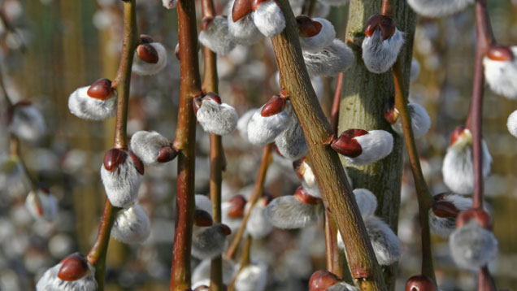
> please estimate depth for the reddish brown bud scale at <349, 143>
Roughly 18.6 centimetres.
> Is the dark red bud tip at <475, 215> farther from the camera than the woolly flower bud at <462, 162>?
No.
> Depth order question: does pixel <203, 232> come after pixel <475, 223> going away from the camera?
Yes.
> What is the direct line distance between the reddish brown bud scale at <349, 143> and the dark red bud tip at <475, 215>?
Roughly 3.0 centimetres.
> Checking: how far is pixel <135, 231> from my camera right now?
Roughly 21.7 centimetres.
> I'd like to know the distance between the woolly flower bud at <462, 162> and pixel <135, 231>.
Roughly 8.3 centimetres.
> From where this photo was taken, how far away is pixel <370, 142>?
Roughly 19.1 centimetres.
